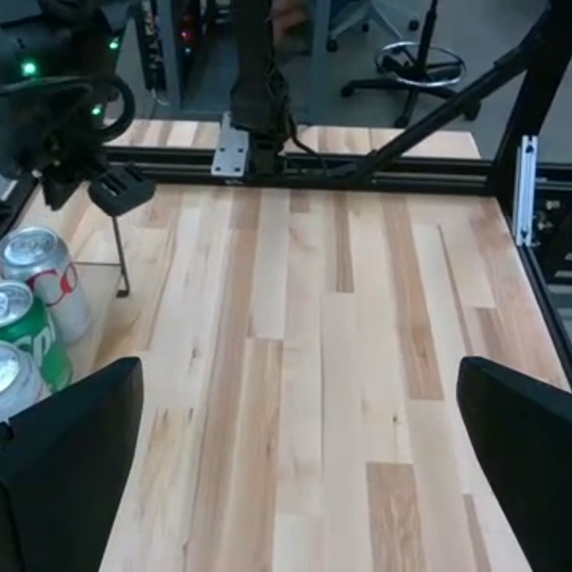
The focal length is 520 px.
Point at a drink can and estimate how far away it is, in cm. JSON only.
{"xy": [32, 253], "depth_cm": 47.1}
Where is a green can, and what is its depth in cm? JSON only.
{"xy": [3, 310], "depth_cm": 42.0}
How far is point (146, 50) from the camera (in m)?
2.423
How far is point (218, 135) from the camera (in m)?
0.897
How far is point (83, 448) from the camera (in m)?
0.078
